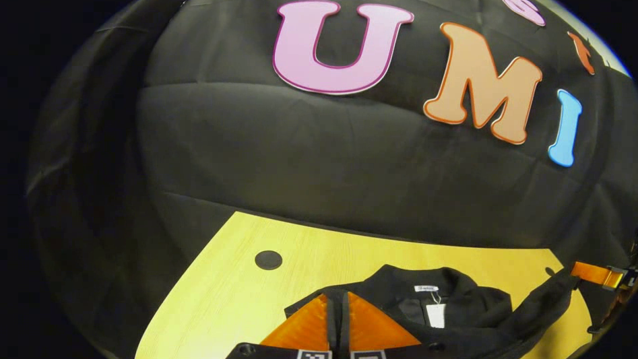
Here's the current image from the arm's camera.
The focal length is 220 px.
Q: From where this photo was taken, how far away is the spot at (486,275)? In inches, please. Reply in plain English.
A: Depth: 13.5 in.
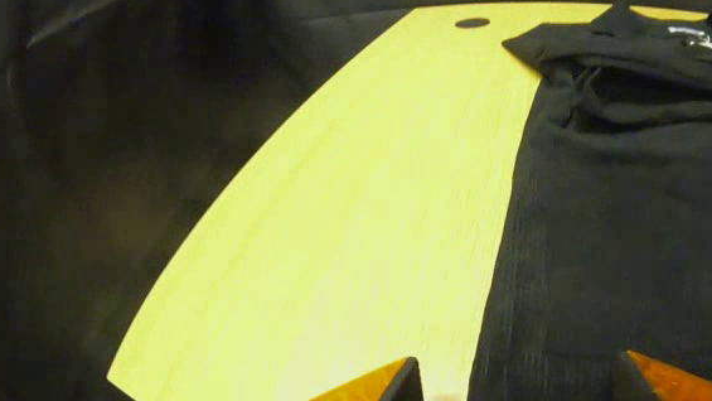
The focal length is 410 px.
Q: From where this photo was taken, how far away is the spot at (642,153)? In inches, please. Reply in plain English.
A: Depth: 8.2 in.
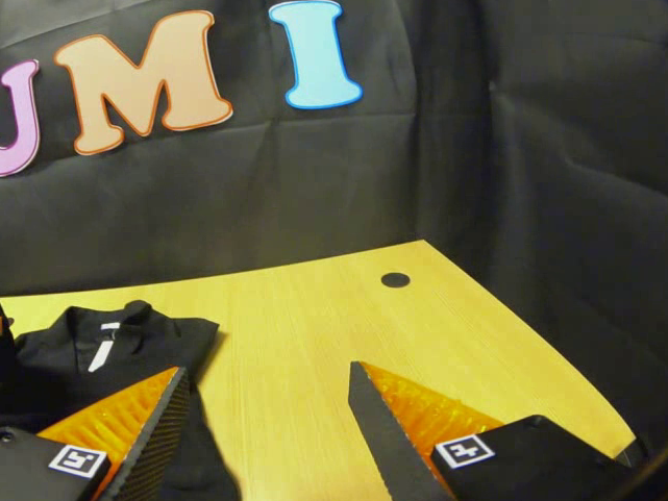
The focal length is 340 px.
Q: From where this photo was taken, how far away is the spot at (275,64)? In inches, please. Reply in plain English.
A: Depth: 23.9 in.
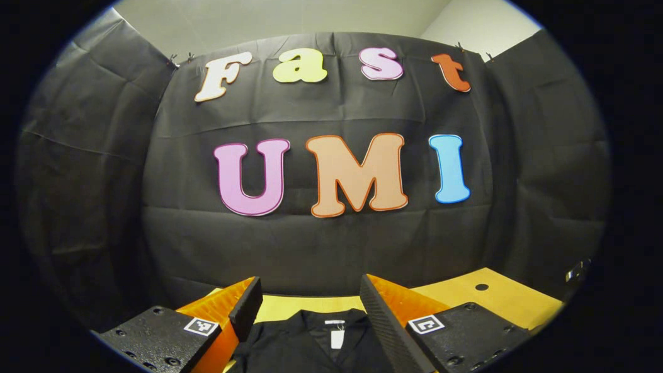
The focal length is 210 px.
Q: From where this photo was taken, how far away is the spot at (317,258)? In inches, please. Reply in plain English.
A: Depth: 24.6 in.
